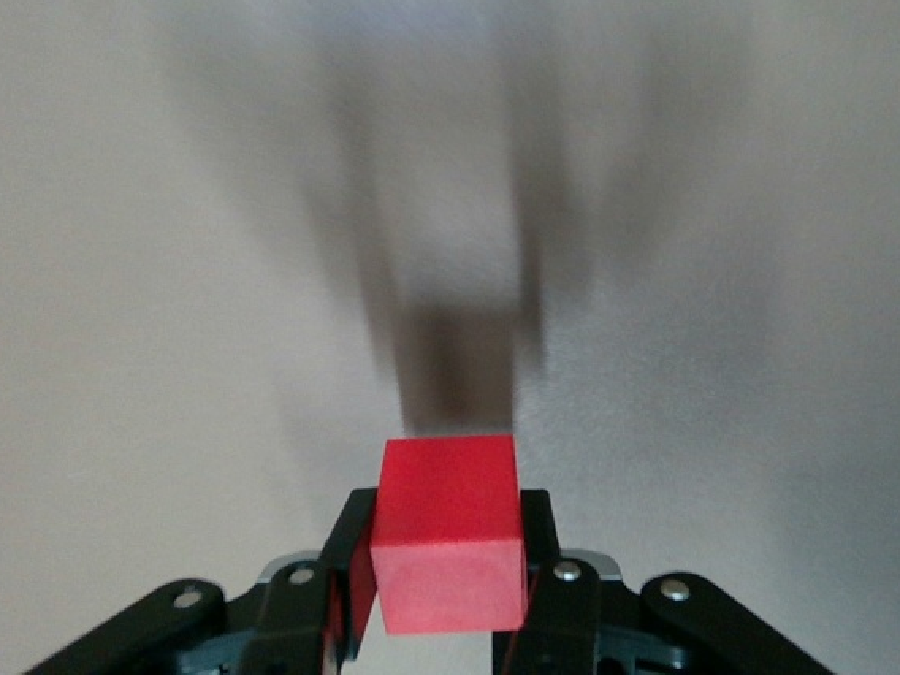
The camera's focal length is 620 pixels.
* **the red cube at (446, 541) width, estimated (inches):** 1.3
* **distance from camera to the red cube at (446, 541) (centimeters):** 13.6
